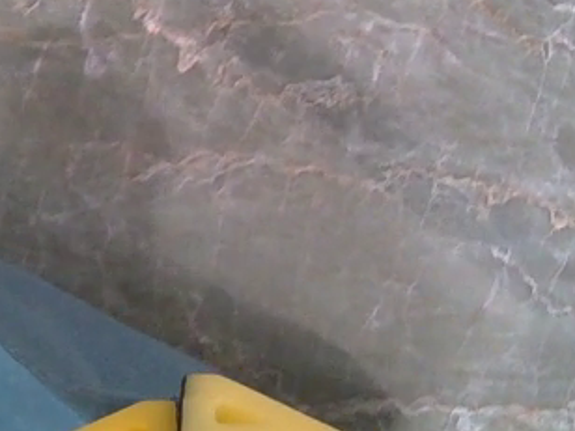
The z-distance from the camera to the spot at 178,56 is 194 millimetres.
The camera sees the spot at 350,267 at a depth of 221 millimetres.
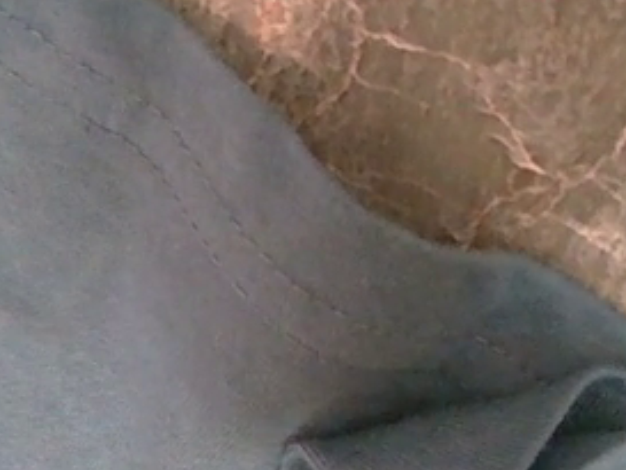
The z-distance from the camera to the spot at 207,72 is 108 millimetres.
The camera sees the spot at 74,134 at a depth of 115 millimetres.
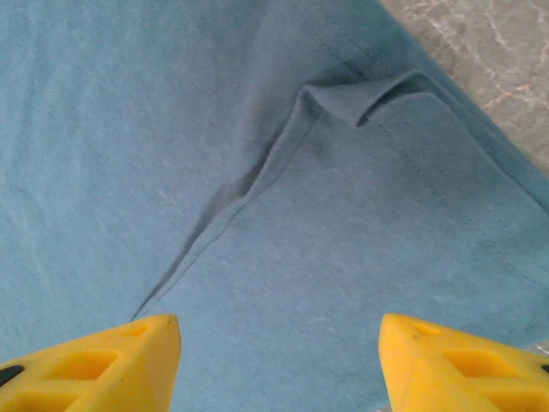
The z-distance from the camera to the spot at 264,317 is 170 millimetres.
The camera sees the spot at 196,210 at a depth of 162 millimetres.
